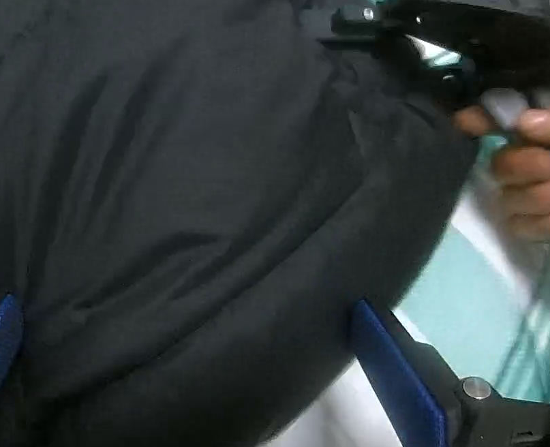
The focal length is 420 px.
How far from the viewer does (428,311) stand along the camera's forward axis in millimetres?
209

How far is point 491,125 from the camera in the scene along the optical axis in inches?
8.00

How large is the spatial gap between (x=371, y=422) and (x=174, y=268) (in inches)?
4.67

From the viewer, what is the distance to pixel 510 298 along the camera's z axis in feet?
0.77

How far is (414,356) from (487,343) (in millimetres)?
150

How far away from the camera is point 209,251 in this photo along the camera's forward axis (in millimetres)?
110

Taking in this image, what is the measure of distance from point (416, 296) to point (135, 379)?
0.514 ft

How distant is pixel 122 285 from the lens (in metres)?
0.10

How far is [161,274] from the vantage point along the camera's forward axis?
0.350 ft

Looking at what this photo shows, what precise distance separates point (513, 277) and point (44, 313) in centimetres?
26.3

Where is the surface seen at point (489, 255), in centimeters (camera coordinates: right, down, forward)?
(13.9, 2.3, 24.5)

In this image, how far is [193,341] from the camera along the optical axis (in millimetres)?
105

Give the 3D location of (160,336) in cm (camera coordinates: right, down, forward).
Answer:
(-2.8, 2.9, 10.2)

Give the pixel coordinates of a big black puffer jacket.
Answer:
[54,114]

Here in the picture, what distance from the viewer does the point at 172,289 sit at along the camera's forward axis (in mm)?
106
